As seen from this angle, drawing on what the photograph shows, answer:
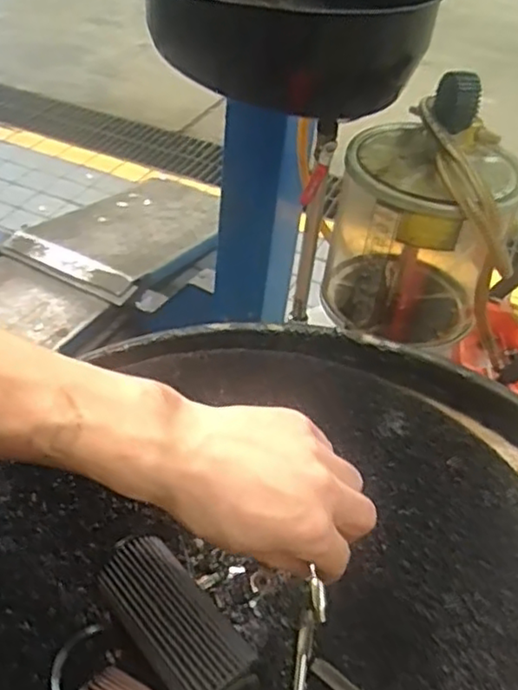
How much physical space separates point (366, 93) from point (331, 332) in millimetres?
492

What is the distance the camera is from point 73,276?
2.177 m

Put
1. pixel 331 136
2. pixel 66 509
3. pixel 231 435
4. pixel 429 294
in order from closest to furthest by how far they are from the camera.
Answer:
pixel 231 435, pixel 66 509, pixel 331 136, pixel 429 294

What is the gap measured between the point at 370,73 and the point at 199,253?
5.376 feet

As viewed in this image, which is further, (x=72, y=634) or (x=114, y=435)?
(x=72, y=634)

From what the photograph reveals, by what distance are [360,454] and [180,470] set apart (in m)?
0.181

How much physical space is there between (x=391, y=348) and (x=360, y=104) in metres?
0.497

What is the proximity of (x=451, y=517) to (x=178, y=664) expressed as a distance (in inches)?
8.07

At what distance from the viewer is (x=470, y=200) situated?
0.849m

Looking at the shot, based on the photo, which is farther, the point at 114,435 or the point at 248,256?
the point at 248,256

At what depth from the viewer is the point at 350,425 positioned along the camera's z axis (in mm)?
500

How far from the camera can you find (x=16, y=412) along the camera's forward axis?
0.330 meters

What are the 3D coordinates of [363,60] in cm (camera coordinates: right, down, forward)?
(12.8, -34.8, 82.6)

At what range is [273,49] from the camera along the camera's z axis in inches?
34.32

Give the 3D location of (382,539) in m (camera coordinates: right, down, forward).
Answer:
(0.085, 0.135, 0.465)

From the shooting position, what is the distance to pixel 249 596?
0.446 m

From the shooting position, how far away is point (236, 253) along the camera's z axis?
6.087 feet

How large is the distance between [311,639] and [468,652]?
94 millimetres

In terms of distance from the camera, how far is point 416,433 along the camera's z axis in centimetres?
48.6

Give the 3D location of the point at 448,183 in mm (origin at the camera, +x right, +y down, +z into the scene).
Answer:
(242, -207, 871)

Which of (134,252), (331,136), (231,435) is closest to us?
(231,435)

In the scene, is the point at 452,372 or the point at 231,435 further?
the point at 452,372

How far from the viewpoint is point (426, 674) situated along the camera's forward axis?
15.73 inches
